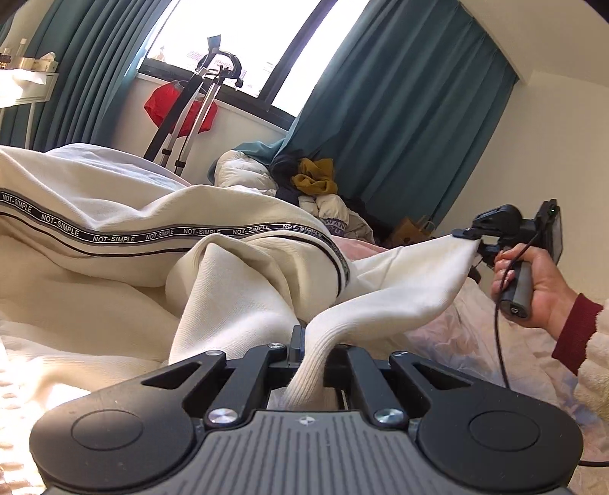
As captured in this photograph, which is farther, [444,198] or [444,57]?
[444,198]

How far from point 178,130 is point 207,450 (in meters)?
1.466

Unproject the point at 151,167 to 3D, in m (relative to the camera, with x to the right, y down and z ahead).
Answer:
(-0.318, -0.199, 0.487)

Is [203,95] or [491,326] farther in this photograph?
[203,95]

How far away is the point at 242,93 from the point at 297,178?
69.1cm

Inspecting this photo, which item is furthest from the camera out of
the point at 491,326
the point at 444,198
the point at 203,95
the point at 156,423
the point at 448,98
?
the point at 444,198

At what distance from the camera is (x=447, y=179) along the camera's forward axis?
1.934 meters

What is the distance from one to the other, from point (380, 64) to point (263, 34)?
72.4 centimetres

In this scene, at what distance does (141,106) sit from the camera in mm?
1157

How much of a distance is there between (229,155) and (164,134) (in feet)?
1.704

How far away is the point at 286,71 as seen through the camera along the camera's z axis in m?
1.413

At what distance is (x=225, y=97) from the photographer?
135.0 cm

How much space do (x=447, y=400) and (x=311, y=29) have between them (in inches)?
75.87

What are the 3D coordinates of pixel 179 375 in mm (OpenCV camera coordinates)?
(-41, 35, 79)

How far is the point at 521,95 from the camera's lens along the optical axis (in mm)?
1527

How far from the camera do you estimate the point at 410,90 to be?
1.482 m

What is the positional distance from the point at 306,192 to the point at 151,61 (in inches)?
46.88

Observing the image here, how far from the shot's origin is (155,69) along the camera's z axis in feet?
3.643

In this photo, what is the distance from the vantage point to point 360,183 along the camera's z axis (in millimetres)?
1750

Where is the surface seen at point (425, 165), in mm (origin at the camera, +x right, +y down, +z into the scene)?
(826, -717, 1817)

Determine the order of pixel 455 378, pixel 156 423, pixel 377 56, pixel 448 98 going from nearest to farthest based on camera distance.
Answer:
pixel 156 423 < pixel 455 378 < pixel 377 56 < pixel 448 98

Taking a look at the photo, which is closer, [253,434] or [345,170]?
[253,434]

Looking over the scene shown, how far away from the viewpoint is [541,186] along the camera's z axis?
136.5 centimetres
